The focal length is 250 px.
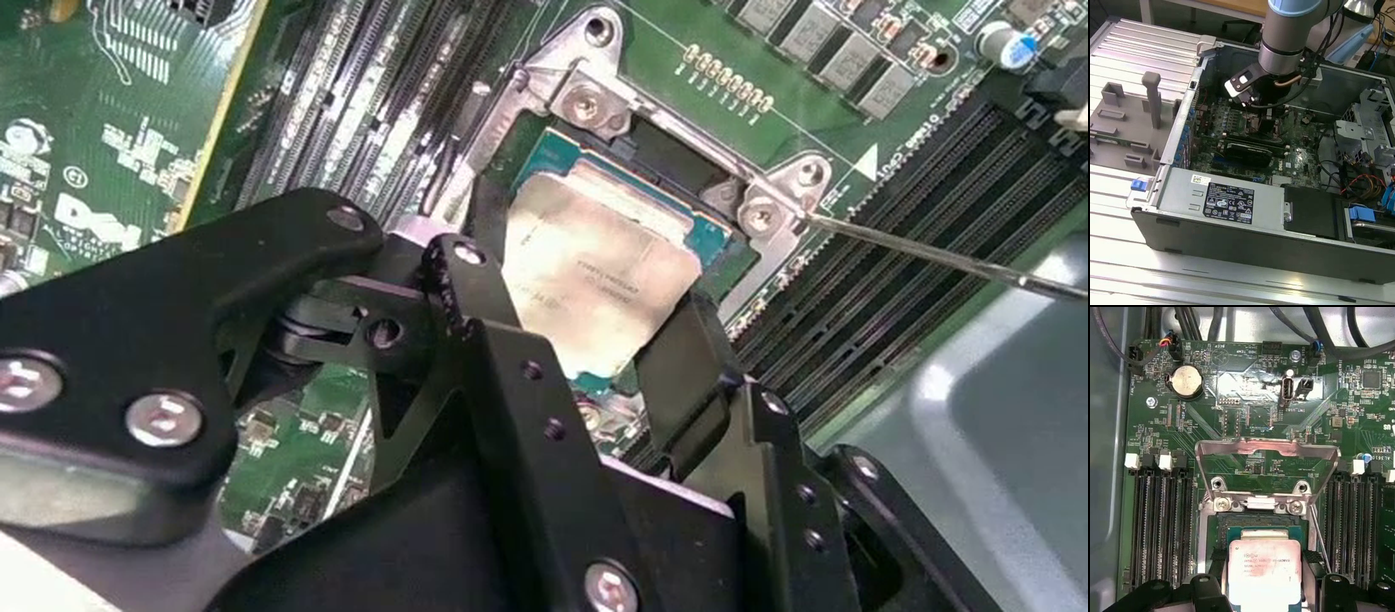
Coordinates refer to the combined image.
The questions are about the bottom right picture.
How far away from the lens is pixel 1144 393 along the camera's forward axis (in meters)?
0.172

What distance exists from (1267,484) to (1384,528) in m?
0.077

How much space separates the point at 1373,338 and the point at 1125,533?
0.728 feet

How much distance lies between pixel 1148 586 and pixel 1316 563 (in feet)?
0.274

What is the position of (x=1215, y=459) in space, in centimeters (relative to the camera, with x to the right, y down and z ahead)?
(-1.8, 0.0, 16.8)

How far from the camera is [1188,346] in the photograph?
0.173 meters

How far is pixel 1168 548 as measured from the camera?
0.164m

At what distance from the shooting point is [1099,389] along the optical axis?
0.145 meters

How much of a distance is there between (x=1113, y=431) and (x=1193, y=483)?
0.060 metres

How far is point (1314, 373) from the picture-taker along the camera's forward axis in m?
0.169

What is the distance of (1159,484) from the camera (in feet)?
0.539

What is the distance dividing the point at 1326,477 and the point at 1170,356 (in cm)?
13.3

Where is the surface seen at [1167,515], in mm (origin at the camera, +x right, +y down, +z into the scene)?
(-49, 36, 165)

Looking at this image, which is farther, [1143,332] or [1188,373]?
[1143,332]

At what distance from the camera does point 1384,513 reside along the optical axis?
0.494 ft

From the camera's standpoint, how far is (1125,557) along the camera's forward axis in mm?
165

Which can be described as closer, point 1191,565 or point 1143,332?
point 1191,565

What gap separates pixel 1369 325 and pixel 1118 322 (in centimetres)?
17.4

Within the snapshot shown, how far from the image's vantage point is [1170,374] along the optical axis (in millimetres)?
168

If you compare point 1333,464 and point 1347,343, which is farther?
point 1347,343

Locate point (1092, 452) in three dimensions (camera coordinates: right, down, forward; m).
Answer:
(-0.083, -0.004, 0.142)
